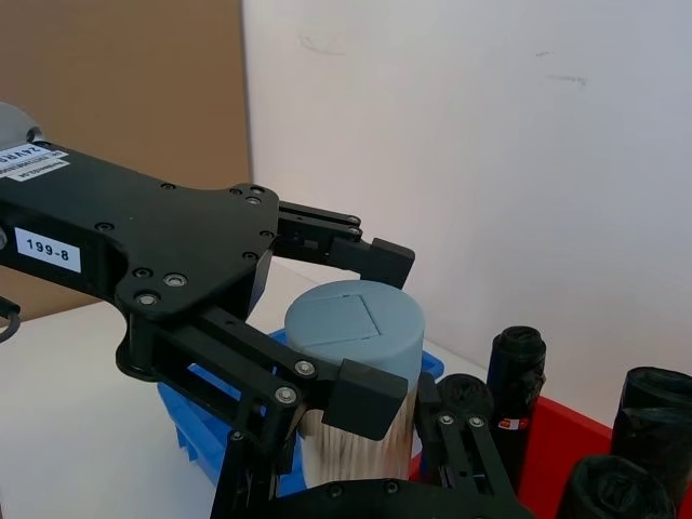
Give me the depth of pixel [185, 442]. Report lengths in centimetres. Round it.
42cm
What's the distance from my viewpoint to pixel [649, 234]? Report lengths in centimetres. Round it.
38cm
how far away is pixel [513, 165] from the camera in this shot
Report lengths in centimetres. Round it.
46cm
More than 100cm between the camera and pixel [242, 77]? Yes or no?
no
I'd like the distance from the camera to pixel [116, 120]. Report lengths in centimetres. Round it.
67cm
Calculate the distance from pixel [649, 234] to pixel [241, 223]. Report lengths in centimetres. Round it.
39cm
